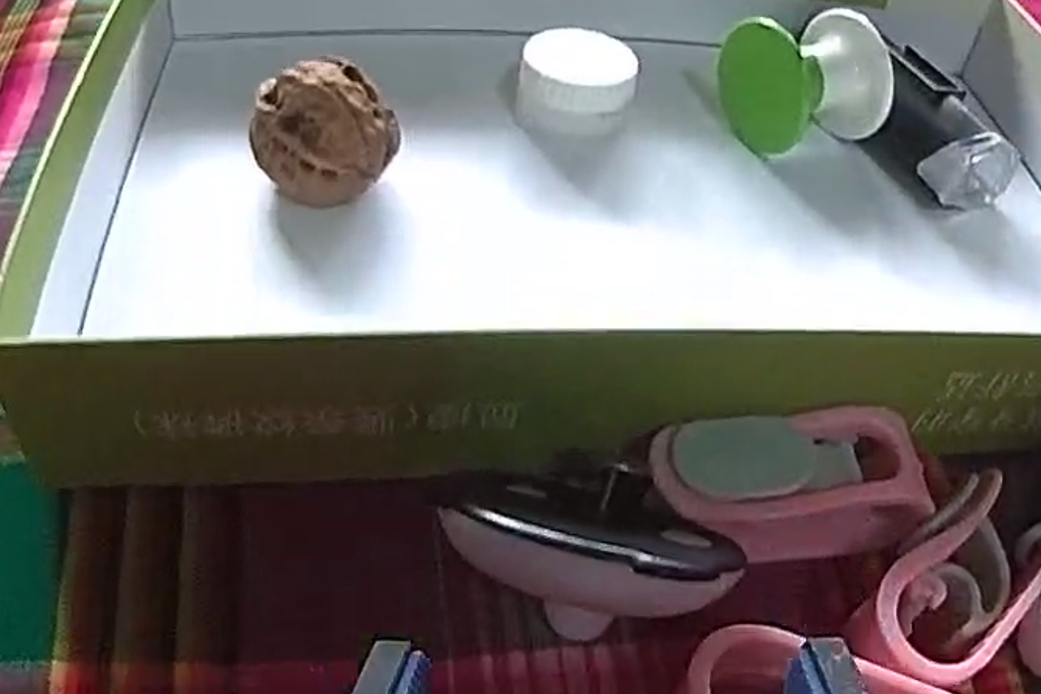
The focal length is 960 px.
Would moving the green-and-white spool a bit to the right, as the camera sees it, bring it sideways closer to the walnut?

No

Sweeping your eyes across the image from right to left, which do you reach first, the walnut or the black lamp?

The black lamp

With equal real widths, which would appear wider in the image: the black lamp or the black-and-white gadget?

The black-and-white gadget

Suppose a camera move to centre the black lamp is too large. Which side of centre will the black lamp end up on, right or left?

Left

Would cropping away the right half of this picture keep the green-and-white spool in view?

No

